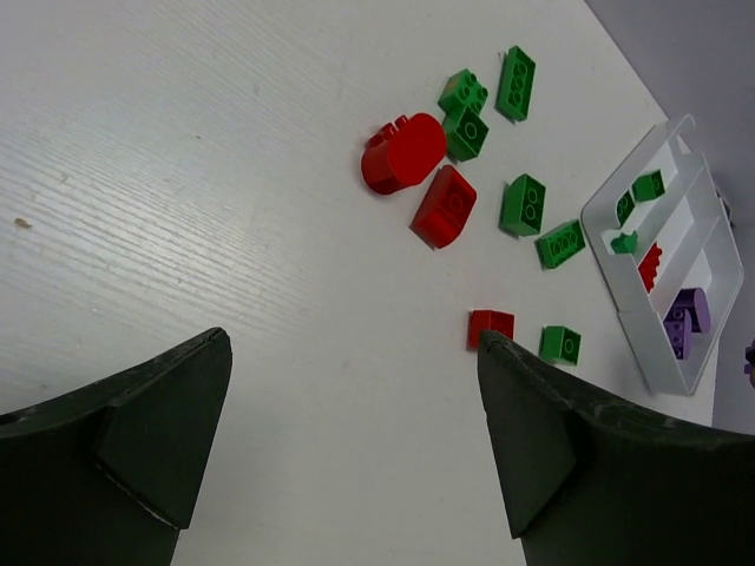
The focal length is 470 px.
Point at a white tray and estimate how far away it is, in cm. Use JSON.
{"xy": [688, 223], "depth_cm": 65.8}
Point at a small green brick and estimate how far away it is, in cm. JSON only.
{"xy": [562, 242], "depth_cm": 46.1}
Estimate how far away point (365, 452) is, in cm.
32.7
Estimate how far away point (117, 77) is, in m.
0.248
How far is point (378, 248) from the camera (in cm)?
34.2
